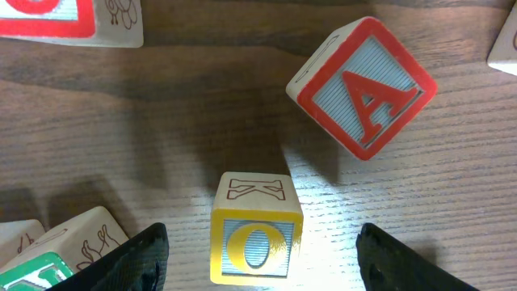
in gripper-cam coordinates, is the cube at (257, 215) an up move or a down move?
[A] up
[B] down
A
